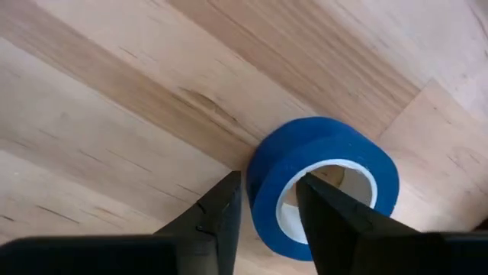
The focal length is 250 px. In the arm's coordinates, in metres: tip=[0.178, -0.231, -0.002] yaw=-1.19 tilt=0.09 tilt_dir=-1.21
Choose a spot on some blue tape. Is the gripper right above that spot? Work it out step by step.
Blue tape: at (306, 145)
Spot straight below the gripper: (271, 180)
Error right in the picture ≈ 0.009 m
Error up in the picture ≈ 0.021 m
Picture right, in the arm's axes = (cos(yaw), sin(yaw)) = (cos(-1.19), sin(-1.19)) = (0.372, -0.928)
Picture up, in the arm's axes = (-sin(yaw), cos(yaw)) = (0.928, 0.372)
Move = error right * picture right + error up * picture up = 0.009 * (0.372, -0.928) + 0.021 * (0.928, 0.372) = (0.023, -0.001) m
Goal = tip + move = (0.178, -0.231) + (0.023, -0.001) = (0.201, -0.232) m
Length of the move = sqrt(0.023^2 + (-0.001)^2) = 0.023 m
Lined up (within 0.02 m)? 0.023 >= 0.02, so no
